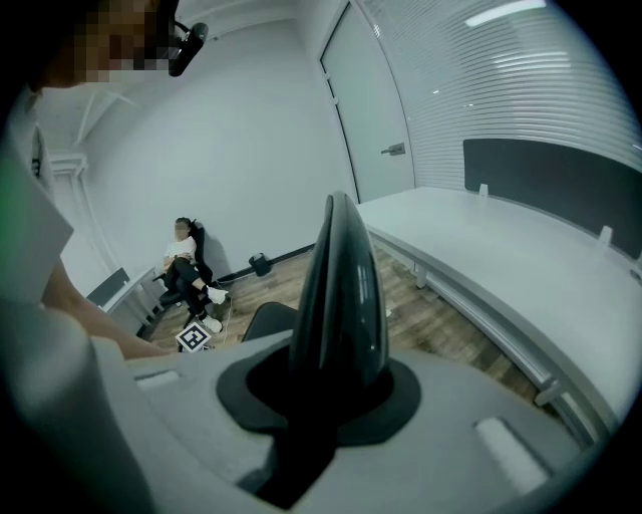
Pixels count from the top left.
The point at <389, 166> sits 1.036 metres from the camera.
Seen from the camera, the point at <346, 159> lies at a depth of 1.607 metres.
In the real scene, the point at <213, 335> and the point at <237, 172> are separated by 1.801 metres, point to point.
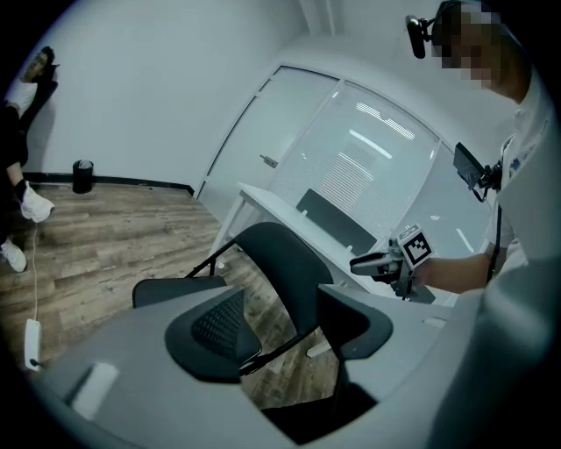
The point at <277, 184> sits 1.356 metres from the camera.
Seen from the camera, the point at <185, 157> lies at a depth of 1.410 metres.
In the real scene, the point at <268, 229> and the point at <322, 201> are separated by 0.829 metres, point to point.
